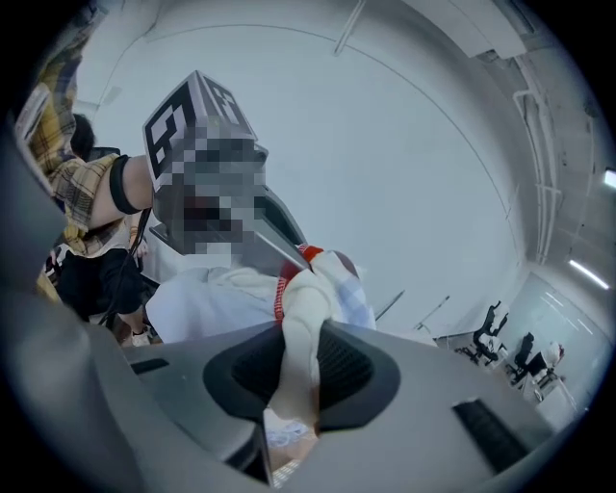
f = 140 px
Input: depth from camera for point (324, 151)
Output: Approximately 73.5 centimetres.
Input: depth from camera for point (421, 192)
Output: Approximately 83.3 centimetres.
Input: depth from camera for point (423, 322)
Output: Approximately 131.4 centimetres.
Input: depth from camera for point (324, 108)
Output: Approximately 64.4 centimetres.
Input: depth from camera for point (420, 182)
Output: Approximately 81.0 centimetres.
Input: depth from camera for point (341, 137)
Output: Approximately 70.7 centimetres.
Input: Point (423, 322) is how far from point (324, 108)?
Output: 221.2 centimetres or so.
